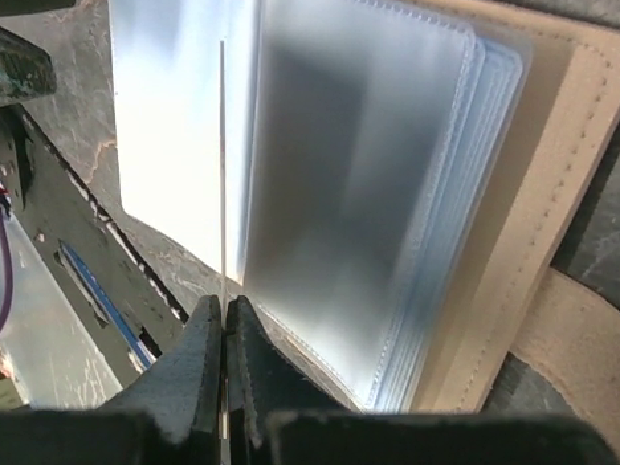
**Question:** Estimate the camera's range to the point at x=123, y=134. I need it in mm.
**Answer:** 203 millimeters.

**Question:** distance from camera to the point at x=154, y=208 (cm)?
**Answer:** 20.5 centimeters.

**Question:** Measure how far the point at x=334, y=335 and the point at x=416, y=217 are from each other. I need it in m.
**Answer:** 0.049 meters.

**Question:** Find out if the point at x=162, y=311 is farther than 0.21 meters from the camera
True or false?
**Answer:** True.

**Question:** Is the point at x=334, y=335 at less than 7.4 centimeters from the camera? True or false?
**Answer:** False.

